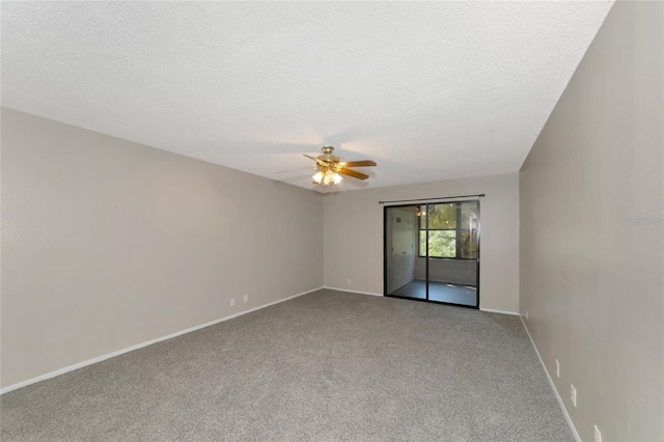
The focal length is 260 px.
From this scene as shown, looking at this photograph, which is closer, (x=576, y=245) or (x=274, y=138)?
(x=576, y=245)

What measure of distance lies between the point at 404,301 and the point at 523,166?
3147 millimetres

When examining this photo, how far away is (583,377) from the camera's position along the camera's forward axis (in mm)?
1675

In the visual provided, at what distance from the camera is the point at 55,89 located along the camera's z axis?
6.72ft

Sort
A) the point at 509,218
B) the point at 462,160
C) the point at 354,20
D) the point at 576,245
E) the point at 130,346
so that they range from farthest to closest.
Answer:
the point at 509,218, the point at 462,160, the point at 130,346, the point at 576,245, the point at 354,20

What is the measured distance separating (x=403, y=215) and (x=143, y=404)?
16.8ft

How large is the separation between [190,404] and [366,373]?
5.21ft

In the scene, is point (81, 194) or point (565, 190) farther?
point (81, 194)

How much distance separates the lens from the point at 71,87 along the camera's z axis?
6.63ft

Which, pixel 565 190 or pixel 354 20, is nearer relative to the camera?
pixel 354 20

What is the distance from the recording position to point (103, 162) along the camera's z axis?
2.93 meters

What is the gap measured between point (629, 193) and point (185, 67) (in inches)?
99.4

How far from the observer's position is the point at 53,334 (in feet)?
8.40

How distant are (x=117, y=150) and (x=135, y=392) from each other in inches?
100.0

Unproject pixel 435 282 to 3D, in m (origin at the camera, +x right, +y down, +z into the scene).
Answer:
(2.21, 1.32, 5.65)

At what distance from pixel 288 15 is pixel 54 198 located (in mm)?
2930

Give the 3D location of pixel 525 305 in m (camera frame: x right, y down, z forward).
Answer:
(2.81, 1.23, 3.83)

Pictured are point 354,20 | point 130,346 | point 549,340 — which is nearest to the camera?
point 354,20

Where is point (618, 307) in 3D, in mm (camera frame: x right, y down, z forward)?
(1367, 413, 1256)

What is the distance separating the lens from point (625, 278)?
120 centimetres

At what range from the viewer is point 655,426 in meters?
0.98

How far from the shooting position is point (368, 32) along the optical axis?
1432 millimetres

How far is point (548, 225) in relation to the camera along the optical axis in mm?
2531
